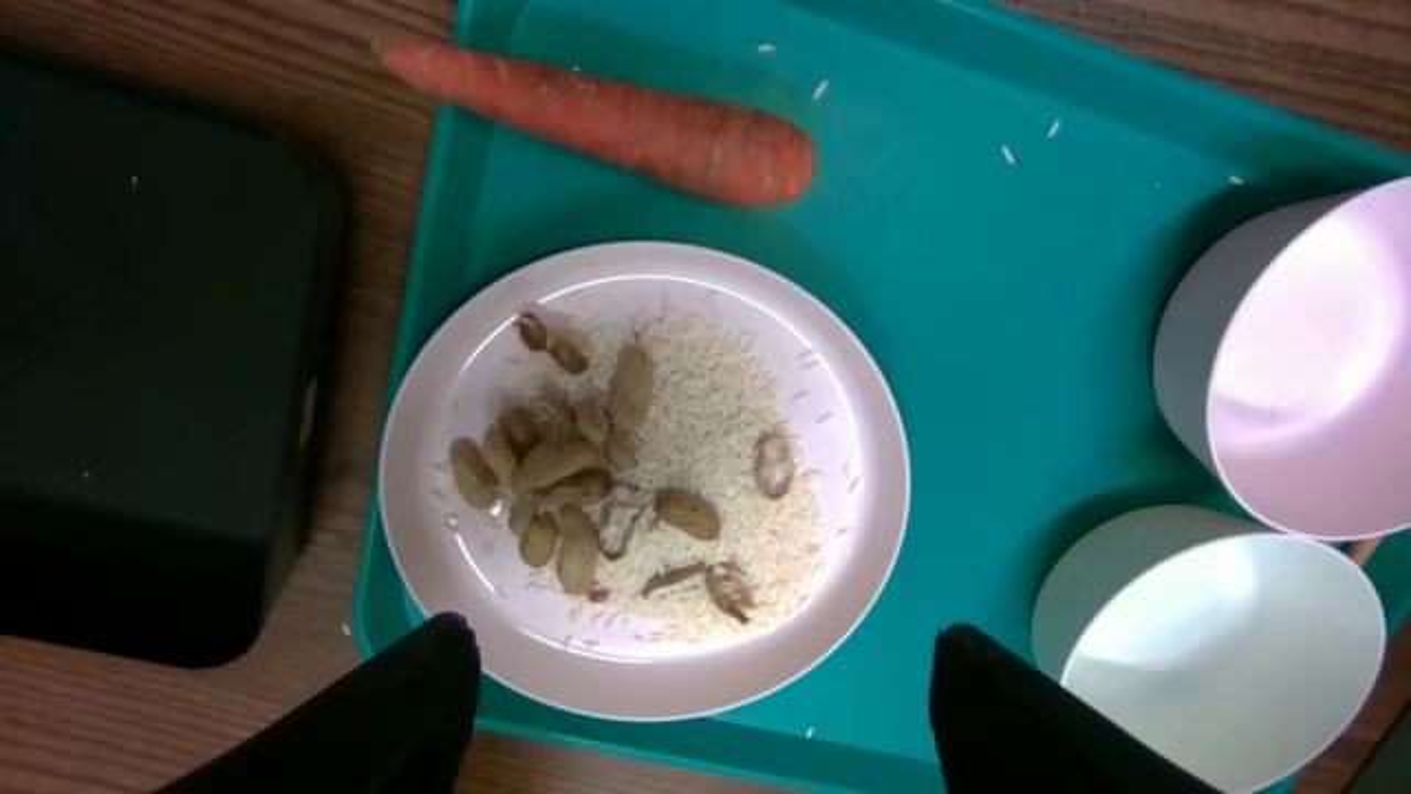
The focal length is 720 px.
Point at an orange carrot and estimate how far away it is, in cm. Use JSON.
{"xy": [713, 146], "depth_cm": 21.0}
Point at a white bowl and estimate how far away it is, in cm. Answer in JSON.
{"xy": [1213, 625], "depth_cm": 30.2}
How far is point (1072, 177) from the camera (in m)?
0.246
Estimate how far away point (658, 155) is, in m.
0.211
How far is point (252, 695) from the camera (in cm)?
29.6
